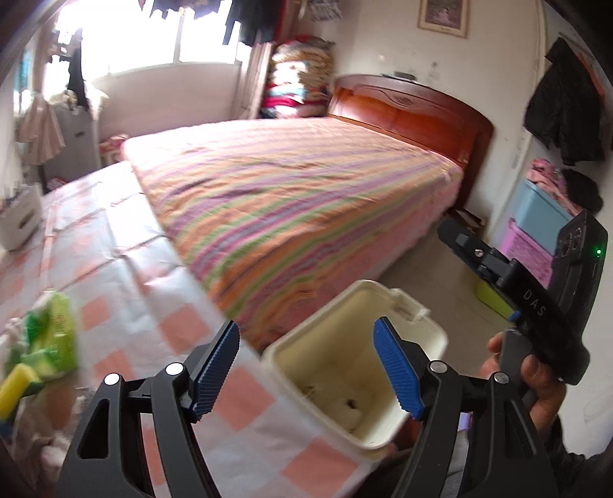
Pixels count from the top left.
Q: Determine the distance from the checked table @ (115, 245) to the cream bin @ (437, 345). Report lengths in inches.
A: ~22.7 in
Q: How much farther from the viewer is pixel (428, 291) than the checked table @ (115, 245) (inches)?
A: About 29.3 in further away.
Q: Distance of the cream bin @ (437, 345) from the lens (inches)?
A: I'd estimate 11.4 in.
Q: Along the viewing direction, how far away is pixel (367, 140) (inches)?
A: 55.9 in from the camera.
Q: How far into the scene is pixel (258, 295), counting from the camera (inches)?
A: I'd estimate 14.9 in.
Q: how far away is pixel (210, 174) from the camera in this shot
Report lengths in inches.
A: Roughly 23.4 in from the viewpoint.
Q: distance camera pixel (260, 251)
Report lengths in inches.
A: Maybe 15.1 in.
Q: Depth to pixel (386, 445), please. Report lengths in inches.
A: It's roughly 6.8 in from the lens.
